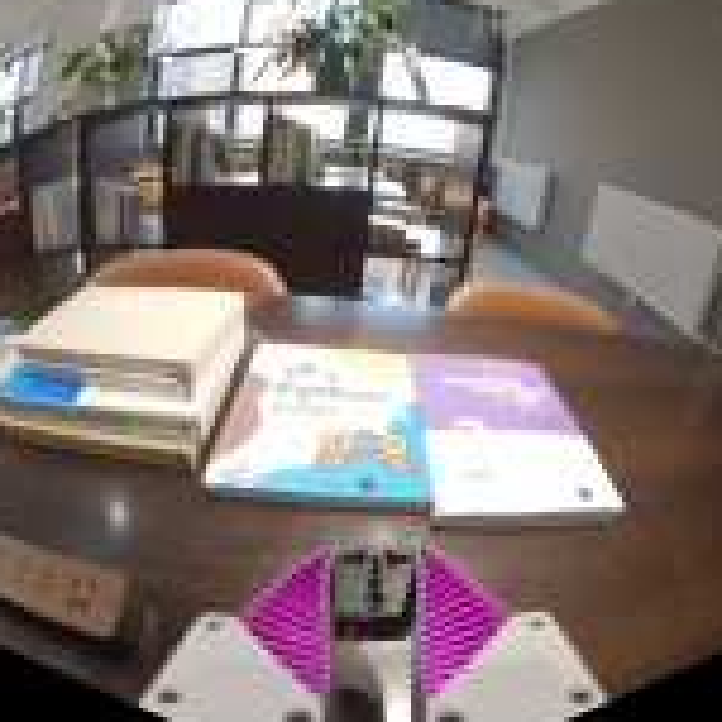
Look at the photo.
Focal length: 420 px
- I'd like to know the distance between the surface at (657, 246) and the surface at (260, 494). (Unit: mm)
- 3022 mm
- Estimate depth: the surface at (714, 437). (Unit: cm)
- 46.7 cm
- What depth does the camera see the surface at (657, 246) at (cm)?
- 226.9 cm
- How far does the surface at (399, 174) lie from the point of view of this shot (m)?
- 4.974 m
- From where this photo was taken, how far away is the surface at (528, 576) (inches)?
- 11.1 in
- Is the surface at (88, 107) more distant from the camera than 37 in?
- Yes
